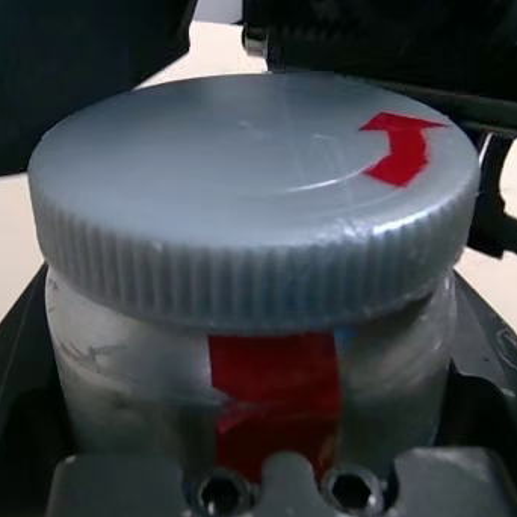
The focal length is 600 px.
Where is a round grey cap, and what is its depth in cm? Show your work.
Location: (298, 200)
Edge pixels: (32, 202), (473, 202)
Apparent size = 473 - 32 = 441 px
Actual size ≈ 5.5 cm
Distance from the camera = focal length · actual size / apparent size = 600 · 5.5 / 441 = 7.5 cm
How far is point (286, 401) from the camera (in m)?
0.070
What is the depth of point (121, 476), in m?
0.063
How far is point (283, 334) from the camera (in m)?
0.067
